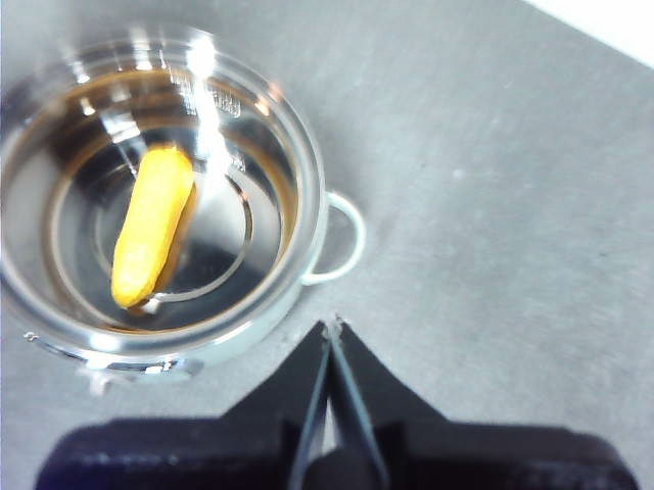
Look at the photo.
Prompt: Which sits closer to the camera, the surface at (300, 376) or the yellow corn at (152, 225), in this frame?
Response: surface at (300, 376)

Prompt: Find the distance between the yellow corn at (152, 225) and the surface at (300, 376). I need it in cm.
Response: 29.4

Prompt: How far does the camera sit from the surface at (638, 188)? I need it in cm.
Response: 54.8

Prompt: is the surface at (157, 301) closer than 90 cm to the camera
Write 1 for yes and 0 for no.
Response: 1

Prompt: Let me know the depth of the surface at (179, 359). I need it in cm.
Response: 30.3

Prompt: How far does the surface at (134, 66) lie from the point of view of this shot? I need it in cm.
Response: 35.1

